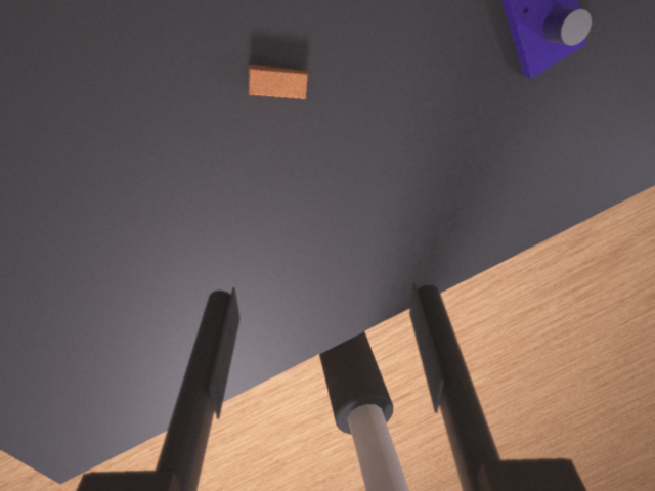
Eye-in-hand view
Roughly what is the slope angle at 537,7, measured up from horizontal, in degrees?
0
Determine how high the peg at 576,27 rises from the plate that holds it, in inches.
1.1
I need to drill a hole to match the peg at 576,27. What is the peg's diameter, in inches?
1.1
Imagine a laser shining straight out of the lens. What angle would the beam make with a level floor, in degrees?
57
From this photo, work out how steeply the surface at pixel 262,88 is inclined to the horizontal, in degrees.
0
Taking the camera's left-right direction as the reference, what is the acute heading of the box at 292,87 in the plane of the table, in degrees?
7
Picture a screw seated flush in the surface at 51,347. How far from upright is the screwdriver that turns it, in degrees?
0
